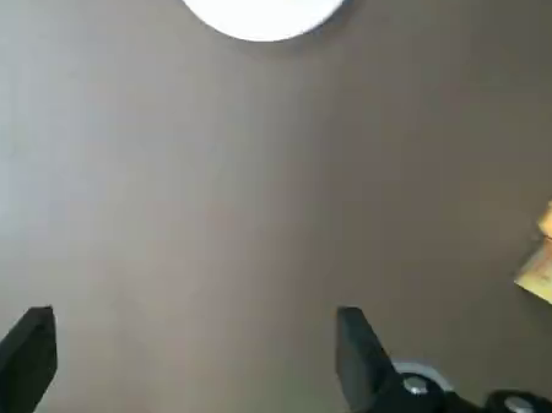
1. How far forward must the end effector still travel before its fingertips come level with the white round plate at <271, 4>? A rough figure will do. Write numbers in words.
thirty-three centimetres
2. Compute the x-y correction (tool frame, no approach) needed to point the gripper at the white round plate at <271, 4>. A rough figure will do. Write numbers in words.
five centimetres right and fifteen centimetres up
